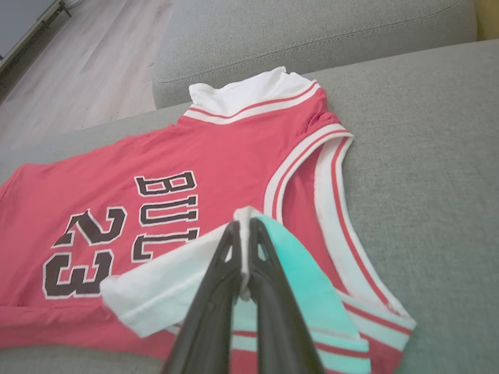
Along the viewing direction, how far away is the point at (136,342) (mm)? No need to be exact.
173 millimetres.
The point at (293,100) or the point at (466,211): which one is farther away from the camera?
The point at (293,100).
How far apart are the point at (293,100) and the point at (136,342) in real space, point to point (mm)? No need to be exact.
253 millimetres.
Is the point at (436,102) in excess of 300 millimetres from the lens?
No.
